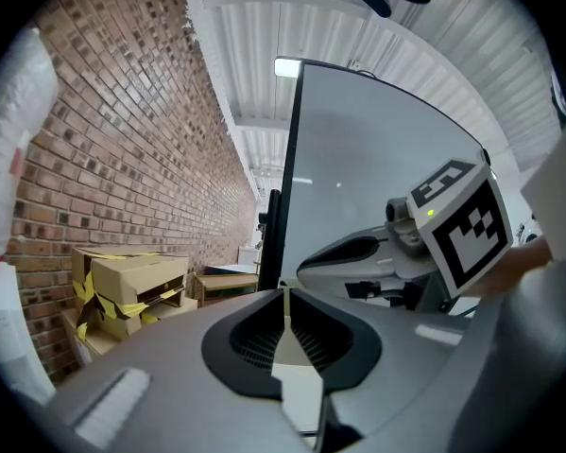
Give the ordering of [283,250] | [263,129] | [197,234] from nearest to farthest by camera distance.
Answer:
[283,250]
[197,234]
[263,129]

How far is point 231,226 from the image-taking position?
255.6 cm

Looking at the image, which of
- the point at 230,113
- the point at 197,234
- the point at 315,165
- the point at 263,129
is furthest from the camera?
the point at 263,129

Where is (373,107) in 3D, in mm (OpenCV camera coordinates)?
(291, -380, 326)

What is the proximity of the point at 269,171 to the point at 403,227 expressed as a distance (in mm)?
3290

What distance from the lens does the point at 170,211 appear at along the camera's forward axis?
93.9 cm

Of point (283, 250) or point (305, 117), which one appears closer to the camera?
point (283, 250)

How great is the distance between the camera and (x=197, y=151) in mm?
1138

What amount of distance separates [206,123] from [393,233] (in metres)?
1.707

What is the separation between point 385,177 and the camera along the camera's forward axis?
0.976ft

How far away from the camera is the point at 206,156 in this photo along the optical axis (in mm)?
1321

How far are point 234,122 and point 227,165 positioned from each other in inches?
29.43

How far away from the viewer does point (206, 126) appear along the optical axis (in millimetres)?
1164

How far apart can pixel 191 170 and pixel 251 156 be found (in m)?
2.195

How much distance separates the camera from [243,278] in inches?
51.07

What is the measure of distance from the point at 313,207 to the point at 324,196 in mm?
36

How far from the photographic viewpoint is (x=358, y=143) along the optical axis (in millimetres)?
308

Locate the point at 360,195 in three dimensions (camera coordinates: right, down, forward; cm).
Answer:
(17.4, -6.9, 29.2)

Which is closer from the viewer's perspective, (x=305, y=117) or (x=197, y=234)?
(x=305, y=117)

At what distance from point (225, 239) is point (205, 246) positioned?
663 millimetres

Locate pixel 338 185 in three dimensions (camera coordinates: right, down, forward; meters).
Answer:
(0.123, -0.089, 0.295)

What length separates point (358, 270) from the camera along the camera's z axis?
0.108 meters

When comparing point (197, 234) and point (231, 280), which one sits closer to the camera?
point (231, 280)
